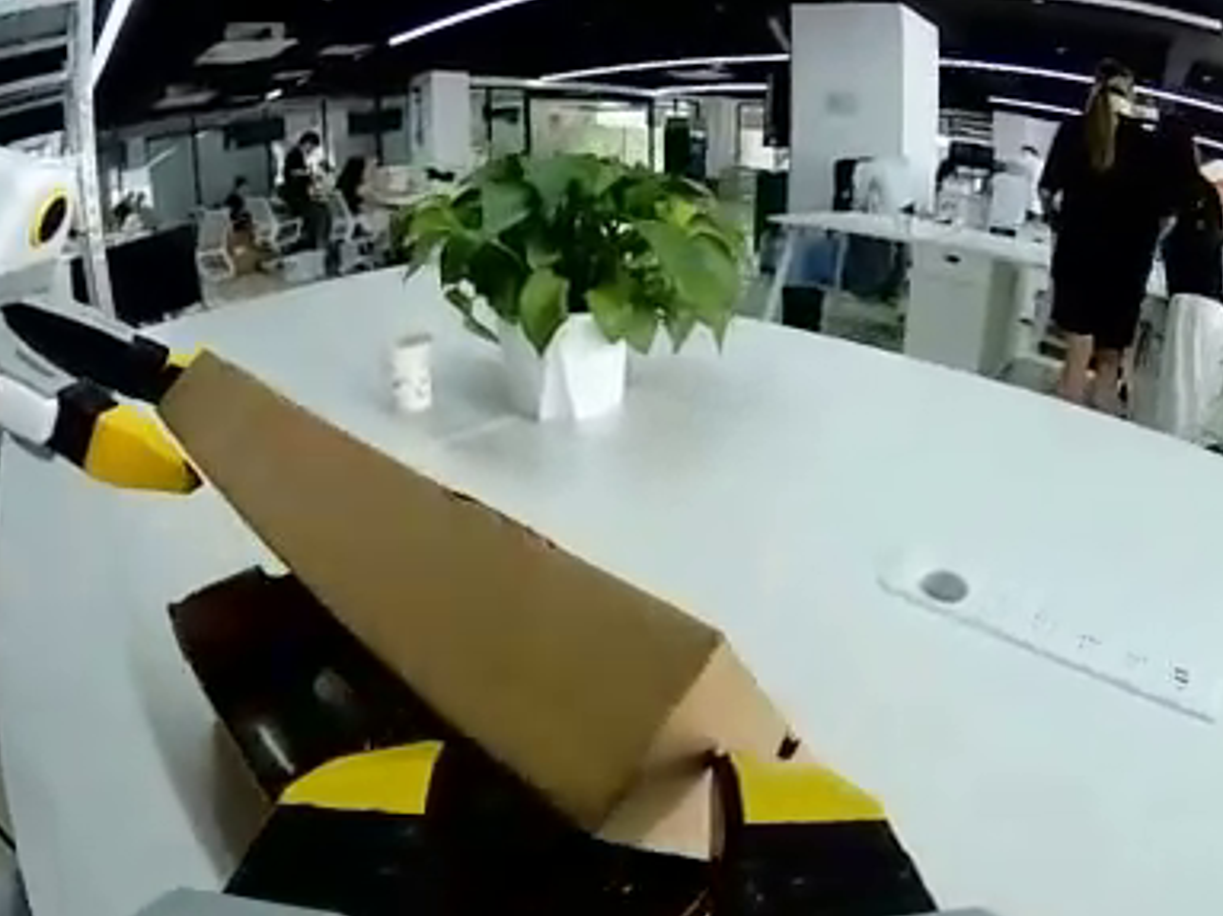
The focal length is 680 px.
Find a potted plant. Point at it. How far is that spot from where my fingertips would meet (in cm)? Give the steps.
Where the fingertips would meet: at (633, 709), depth ≈ 12.8 cm
Potted plant: at (592, 253), depth ≈ 65.2 cm
Ahead = object depth - fingertip depth = 65.2 - 12.8 = 52.4 cm
Right of the fingertips ≈ 0.4 cm
Down from the fingertips ≈ -23.5 cm
Total distance = √(ahead² + right² + down²) = √(52.4² + 0.4² + (-23.5)²) = 57.4 cm
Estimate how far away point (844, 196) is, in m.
4.881
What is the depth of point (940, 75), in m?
5.243
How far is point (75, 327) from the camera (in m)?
0.268
